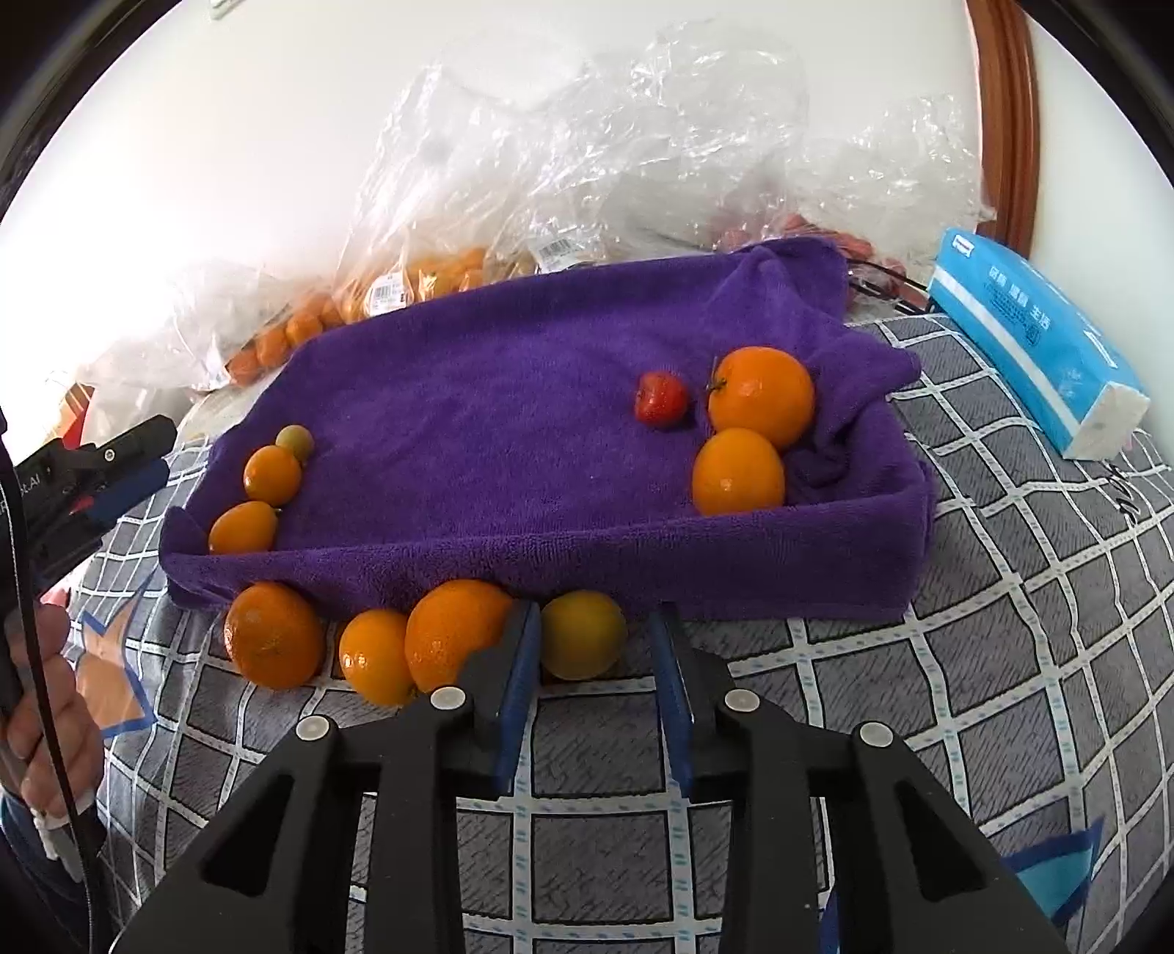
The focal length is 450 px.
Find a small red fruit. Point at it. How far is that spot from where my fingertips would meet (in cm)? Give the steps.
Where the fingertips would meet: pixel (600, 624), depth ~ 12.9 cm
Small red fruit: pixel (662, 398), depth ~ 17.8 cm
Forward = object depth - fingertip depth = 17.8 - 12.9 = 4.9 cm
Right of the fingertips ~ 2.5 cm
Down from the fingertips ~ -7.7 cm
Total distance = sqrt(forward**2 + right**2 + down**2) = sqrt(4.9**2 + 2.5**2 + (-7.7)**2) = 9.5 cm
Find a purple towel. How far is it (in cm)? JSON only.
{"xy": [483, 442], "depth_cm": 20.4}
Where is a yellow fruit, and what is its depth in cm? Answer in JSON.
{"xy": [585, 630], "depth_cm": 11.5}
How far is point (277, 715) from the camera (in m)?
0.126
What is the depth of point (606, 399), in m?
0.207
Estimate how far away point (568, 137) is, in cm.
24.6
